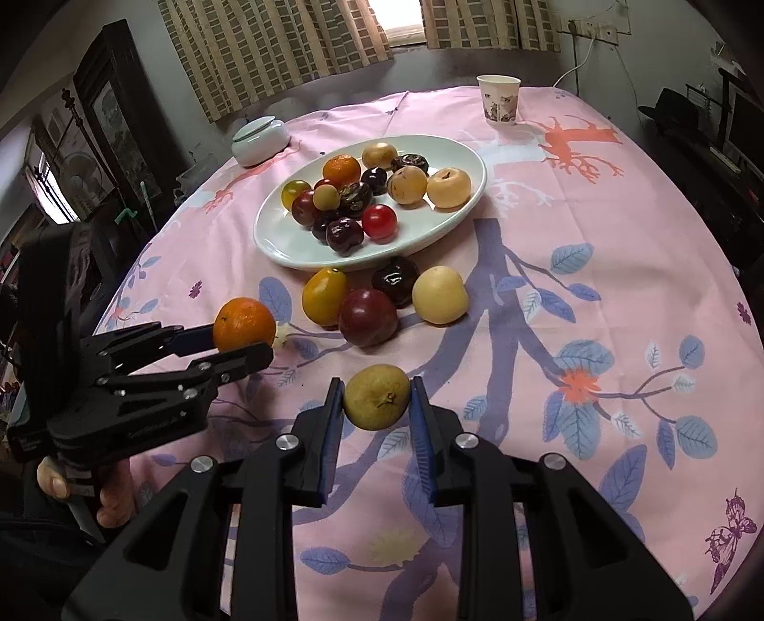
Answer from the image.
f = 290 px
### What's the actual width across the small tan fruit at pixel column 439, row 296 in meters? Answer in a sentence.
The small tan fruit at pixel column 439, row 296 has a width of 0.036 m.

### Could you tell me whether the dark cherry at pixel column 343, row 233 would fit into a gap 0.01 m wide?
no

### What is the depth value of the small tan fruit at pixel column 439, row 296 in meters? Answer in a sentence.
The distance between the lens and the small tan fruit at pixel column 439, row 296 is 0.185 m.

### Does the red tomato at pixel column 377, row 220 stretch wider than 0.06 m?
no

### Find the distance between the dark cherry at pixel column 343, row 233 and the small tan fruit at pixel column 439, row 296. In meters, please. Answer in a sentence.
The actual distance between the dark cherry at pixel column 343, row 233 and the small tan fruit at pixel column 439, row 296 is close to 0.110 m.

